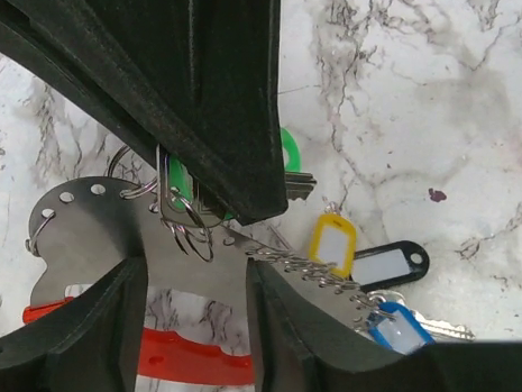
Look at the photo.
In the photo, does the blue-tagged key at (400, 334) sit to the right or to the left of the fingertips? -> Right
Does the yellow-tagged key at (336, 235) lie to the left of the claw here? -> No
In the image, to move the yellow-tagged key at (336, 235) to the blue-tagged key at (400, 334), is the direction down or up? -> Down
